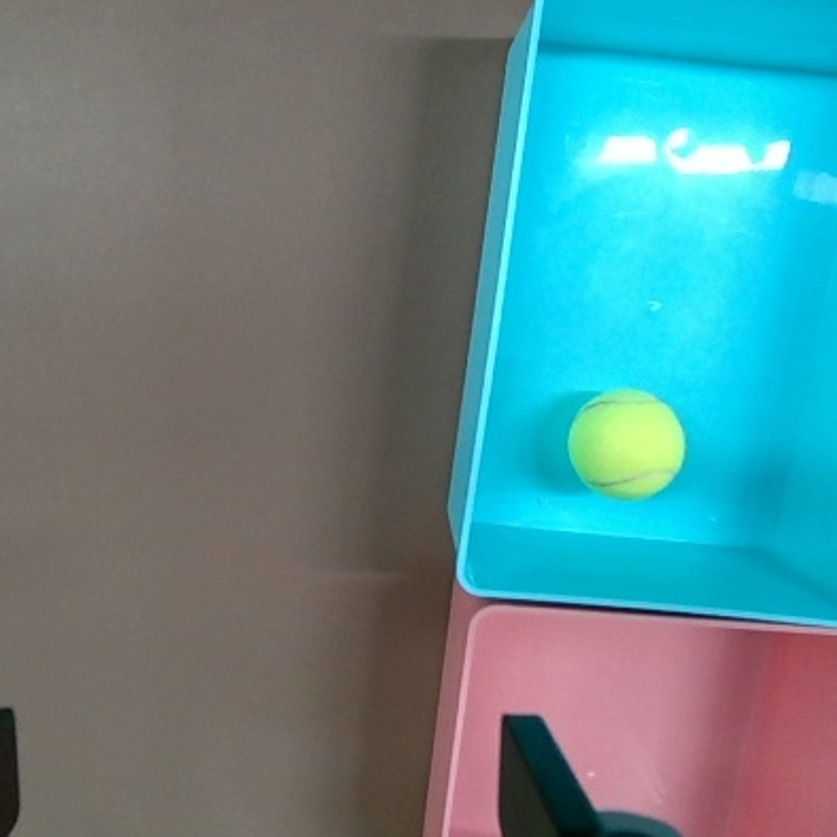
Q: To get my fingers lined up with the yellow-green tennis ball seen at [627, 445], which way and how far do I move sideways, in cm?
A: right by 19.2 centimeters
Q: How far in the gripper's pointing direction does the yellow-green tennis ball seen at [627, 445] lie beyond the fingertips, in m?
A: roughly 0.312 meters
